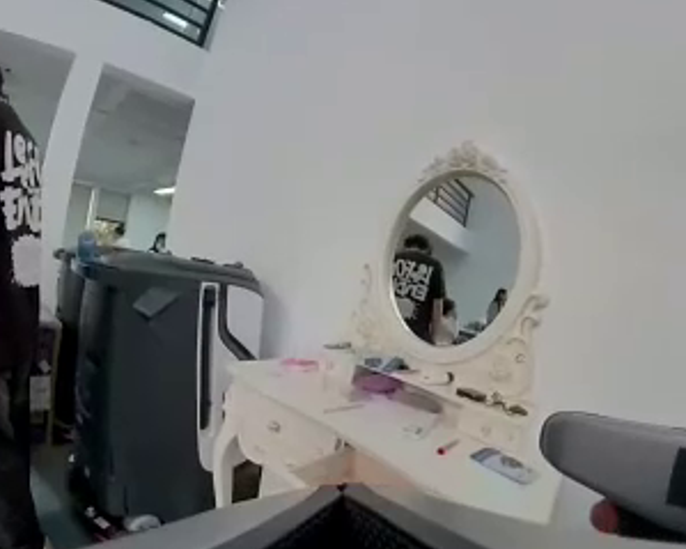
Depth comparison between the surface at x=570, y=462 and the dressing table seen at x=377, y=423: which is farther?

The dressing table seen at x=377, y=423

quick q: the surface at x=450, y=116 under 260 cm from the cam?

Yes

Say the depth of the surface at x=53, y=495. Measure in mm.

1021 mm

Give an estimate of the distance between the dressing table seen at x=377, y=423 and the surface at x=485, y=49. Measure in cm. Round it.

128 cm

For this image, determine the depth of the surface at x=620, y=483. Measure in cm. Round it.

9 cm

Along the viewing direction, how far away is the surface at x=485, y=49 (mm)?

1097 mm

